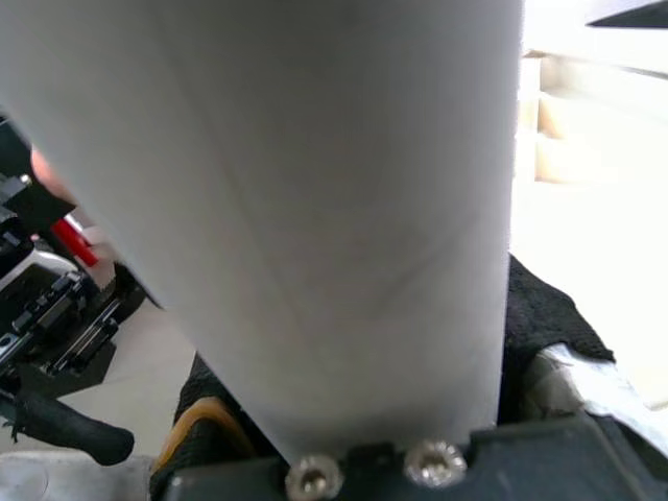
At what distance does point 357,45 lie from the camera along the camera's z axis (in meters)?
0.04

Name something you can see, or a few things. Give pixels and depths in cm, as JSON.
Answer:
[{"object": "leg", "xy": [291, 208], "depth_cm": 4.3}]

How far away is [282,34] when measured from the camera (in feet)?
0.12

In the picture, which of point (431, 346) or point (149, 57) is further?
point (431, 346)

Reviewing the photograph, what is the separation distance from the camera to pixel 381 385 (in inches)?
2.42

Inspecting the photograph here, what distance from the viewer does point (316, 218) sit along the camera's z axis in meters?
0.04

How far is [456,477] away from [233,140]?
0.05m

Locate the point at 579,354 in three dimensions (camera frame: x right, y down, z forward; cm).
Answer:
(3.7, 1.6, 6.4)

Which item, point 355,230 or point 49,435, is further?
point 49,435

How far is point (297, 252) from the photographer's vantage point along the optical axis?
0.153 ft

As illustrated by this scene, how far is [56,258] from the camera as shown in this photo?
20.7 centimetres

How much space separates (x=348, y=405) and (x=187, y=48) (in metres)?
0.05

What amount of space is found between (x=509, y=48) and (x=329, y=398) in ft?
0.17

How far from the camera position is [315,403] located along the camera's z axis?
0.209ft

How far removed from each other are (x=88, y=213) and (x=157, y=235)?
1.2 centimetres

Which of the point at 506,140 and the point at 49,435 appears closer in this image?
the point at 506,140

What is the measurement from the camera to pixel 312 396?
6.3 cm

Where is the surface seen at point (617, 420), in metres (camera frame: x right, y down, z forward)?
(0.043, 0.026, 0.063)
